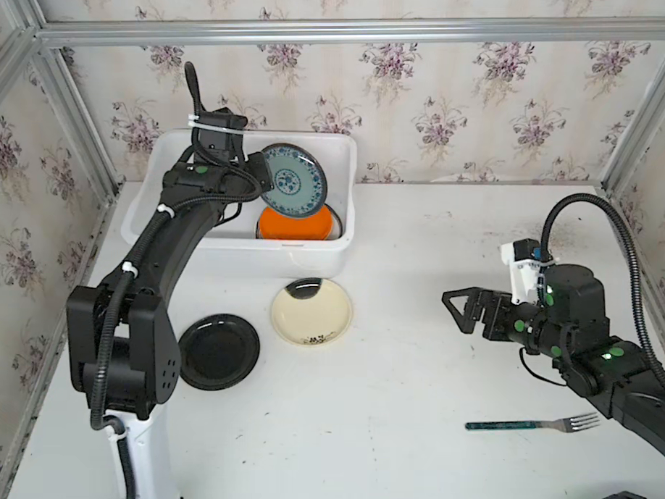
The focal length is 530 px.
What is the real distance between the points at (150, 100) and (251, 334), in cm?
56.2
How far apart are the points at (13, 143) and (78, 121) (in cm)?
17.9
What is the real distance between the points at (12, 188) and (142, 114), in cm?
32.6
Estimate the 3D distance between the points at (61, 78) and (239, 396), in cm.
69.3
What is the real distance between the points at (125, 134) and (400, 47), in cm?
63.5
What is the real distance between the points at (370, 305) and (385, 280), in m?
0.070
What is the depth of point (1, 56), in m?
0.871
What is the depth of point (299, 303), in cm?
102.2
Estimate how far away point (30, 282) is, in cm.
97.6
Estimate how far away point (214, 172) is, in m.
0.679
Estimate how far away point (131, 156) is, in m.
1.220
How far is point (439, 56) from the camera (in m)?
1.076
